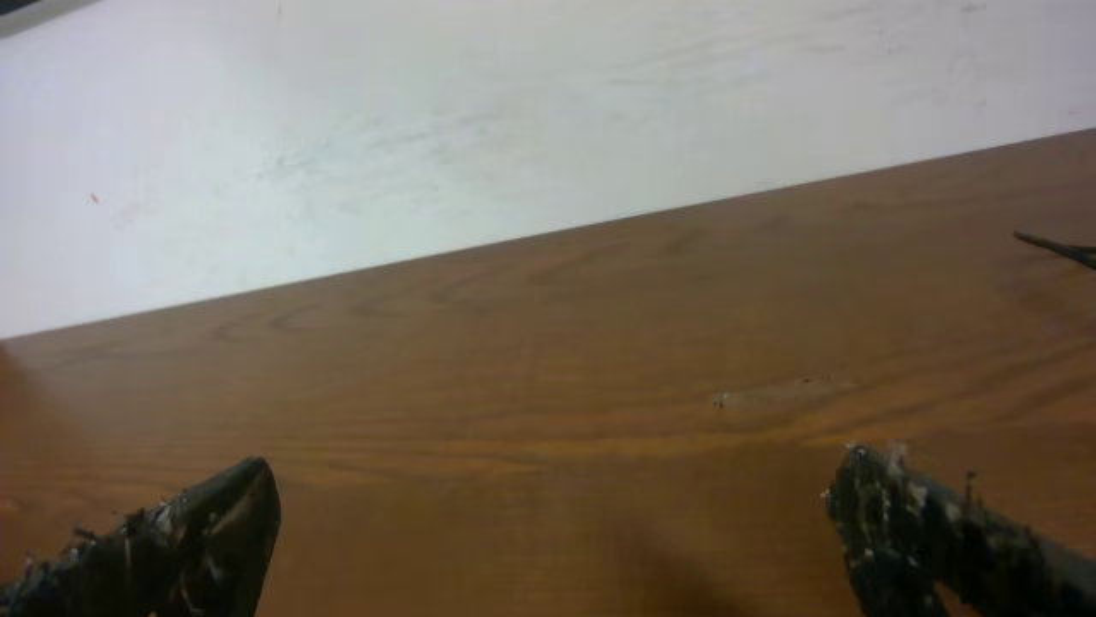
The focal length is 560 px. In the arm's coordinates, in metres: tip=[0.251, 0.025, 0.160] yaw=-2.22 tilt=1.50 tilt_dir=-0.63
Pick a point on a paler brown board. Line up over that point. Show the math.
Paler brown board: at (550, 412)
Where the gripper would land: below the image
Error right in the image ~ -0.044 m
Error up in the image ~ 0.229 m
Image right, in the arm's axes = (cos(yaw), sin(yaw)) = (cos(-2.22), sin(-2.22)) = (-0.605, -0.797)
Image up, in the arm's axes = (-sin(yaw), cos(yaw)) = (0.797, -0.605)
Move = error right * image right + error up * image up = -0.044 * (-0.605, -0.797) + 0.229 * (0.797, -0.605) = (0.209, -0.103) m
Goal = tip + move = (0.251, 0.025) + (0.209, -0.103) = (0.460, -0.078) m
Length of the move = sqrt(0.209**2 + (-0.103)**2) = 0.233 m
Lined up to begin with (within 0.02 m)? 0.233 >= 0.02, so no
